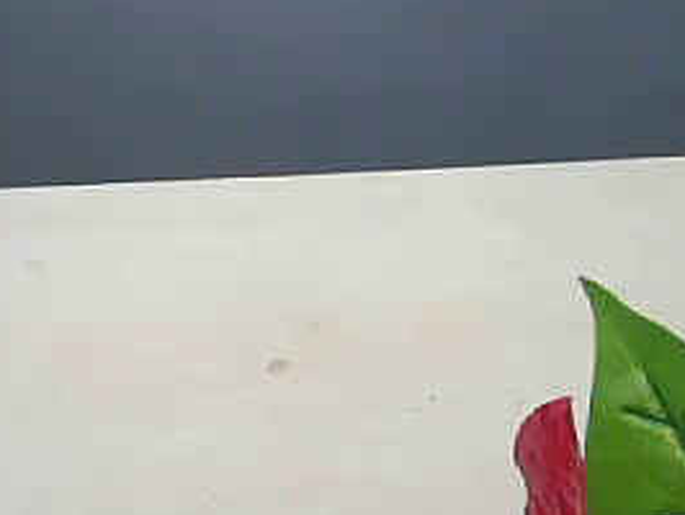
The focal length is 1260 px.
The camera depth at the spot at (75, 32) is 1012 millimetres.
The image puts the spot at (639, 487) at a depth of 246 millimetres.
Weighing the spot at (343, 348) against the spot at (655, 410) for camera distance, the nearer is the spot at (655, 410).
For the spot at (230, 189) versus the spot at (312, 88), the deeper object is the spot at (312, 88).
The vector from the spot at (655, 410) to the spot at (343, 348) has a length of 320 millimetres.
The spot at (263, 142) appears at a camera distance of 1058 millimetres.
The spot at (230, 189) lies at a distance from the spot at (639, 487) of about 496 millimetres.
